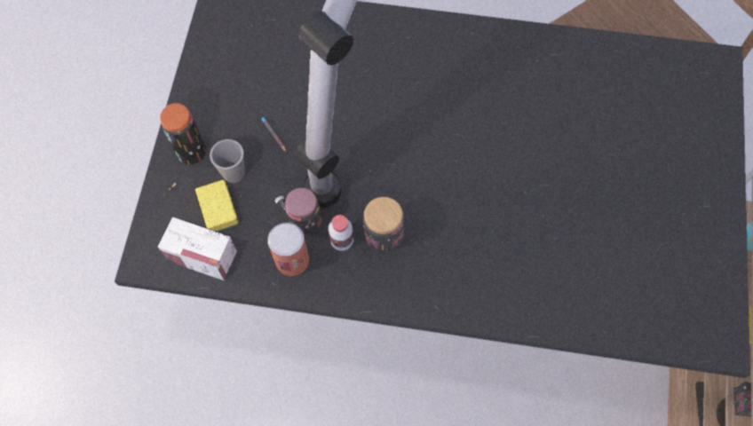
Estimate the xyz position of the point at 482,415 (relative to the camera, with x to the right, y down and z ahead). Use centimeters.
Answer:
(30.6, 58.5, 238.0)

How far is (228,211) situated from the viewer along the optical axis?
1.645m

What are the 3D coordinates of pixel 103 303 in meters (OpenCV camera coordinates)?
(-0.836, 0.276, 2.528)

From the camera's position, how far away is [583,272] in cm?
162.0

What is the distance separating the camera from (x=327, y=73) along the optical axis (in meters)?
1.305

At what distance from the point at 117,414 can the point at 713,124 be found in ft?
5.827

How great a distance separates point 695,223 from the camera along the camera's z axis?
5.441ft

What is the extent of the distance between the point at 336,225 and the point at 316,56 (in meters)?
0.395

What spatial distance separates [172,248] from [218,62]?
0.478 metres

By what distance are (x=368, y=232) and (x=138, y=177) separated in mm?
1364

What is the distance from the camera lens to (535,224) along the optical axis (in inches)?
65.40

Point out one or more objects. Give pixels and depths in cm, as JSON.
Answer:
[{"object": "sponge", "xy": [217, 207], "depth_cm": 164.9}, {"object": "box", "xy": [198, 248], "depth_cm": 156.5}]

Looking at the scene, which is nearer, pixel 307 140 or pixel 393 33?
pixel 307 140

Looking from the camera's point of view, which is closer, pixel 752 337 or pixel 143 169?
pixel 752 337

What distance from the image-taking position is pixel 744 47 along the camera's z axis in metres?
2.207

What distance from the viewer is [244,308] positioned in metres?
2.516

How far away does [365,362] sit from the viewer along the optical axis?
2.446 meters

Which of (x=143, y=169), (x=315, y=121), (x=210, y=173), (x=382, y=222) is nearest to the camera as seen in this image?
(x=315, y=121)
